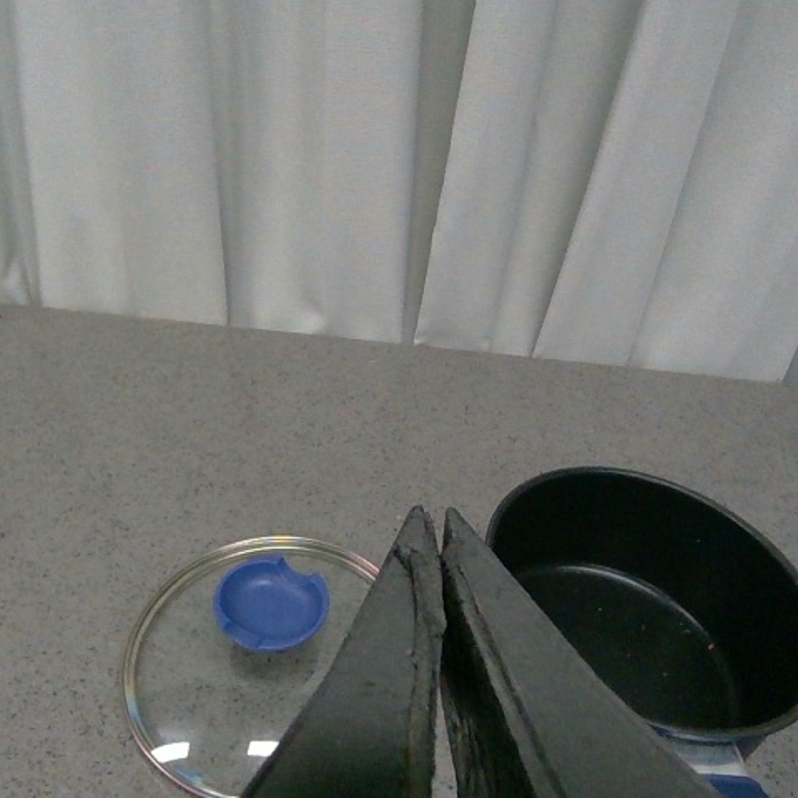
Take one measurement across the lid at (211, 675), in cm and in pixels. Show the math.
Physical span ≈ 16.3 cm
Edges: (152, 762), (306, 539)
Apparent span = √((306 - 152)² + (762 - 539)²) = 271 px
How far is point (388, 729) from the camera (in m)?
0.060
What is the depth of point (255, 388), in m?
0.611
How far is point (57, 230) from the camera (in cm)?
66.0
